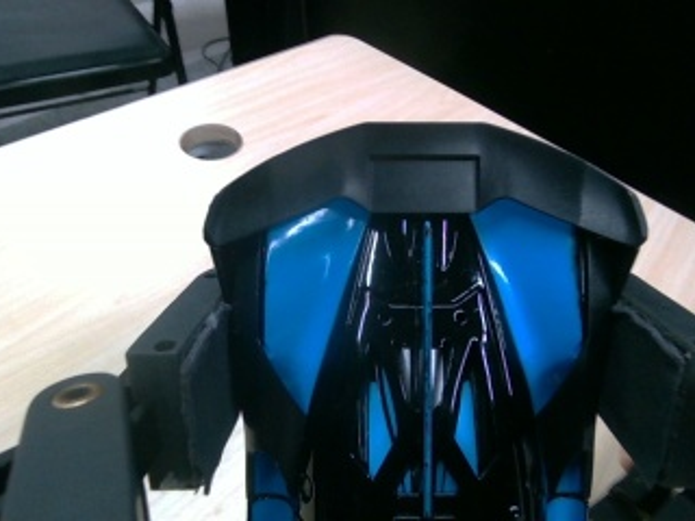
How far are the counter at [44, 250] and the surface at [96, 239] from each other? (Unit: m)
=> 0.030
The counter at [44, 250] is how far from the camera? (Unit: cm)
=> 30.0
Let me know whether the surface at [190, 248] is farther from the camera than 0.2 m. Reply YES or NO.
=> YES
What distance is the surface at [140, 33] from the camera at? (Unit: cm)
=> 97.3
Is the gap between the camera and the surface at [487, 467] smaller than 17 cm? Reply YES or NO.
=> YES
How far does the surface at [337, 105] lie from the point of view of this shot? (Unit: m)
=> 0.452
